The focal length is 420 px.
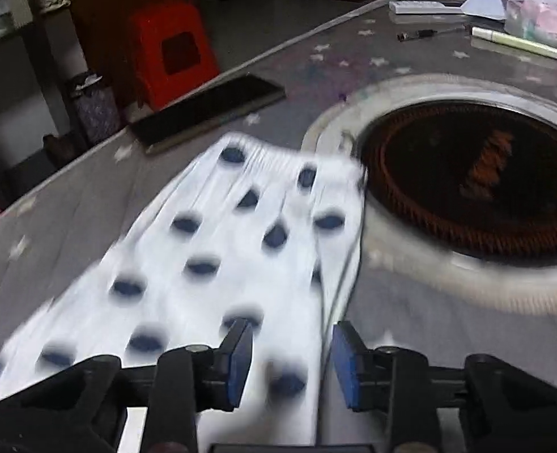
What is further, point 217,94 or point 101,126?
point 101,126

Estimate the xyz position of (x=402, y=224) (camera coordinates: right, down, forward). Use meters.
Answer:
(0.084, -0.002, 0.276)

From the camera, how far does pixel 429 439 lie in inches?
2.33

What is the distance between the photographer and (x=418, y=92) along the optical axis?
41.5 centimetres

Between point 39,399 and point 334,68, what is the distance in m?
0.486

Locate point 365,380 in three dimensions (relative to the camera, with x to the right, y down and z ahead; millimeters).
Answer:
(22, 39, 99)

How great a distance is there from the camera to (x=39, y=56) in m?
1.425

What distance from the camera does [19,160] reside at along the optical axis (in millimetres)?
1617

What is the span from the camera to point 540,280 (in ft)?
0.728

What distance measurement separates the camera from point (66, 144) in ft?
5.371

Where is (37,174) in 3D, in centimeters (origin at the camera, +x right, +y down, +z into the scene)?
(-101.9, -21.9, 155.6)

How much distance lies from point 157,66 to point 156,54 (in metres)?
0.055

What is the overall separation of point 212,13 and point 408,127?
3660 millimetres

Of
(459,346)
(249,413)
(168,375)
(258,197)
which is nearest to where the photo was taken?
(168,375)

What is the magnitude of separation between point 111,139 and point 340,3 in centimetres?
337.8

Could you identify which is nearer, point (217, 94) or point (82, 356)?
point (82, 356)

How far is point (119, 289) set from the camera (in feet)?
0.791

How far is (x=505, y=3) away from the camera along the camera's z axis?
1.862ft

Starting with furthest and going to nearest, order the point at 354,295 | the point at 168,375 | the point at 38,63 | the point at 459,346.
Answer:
1. the point at 38,63
2. the point at 354,295
3. the point at 459,346
4. the point at 168,375

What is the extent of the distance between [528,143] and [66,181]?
0.440 metres

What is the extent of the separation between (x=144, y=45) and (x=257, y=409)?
5.913 feet

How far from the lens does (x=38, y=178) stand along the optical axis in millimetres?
1534

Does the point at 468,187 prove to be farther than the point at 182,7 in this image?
No
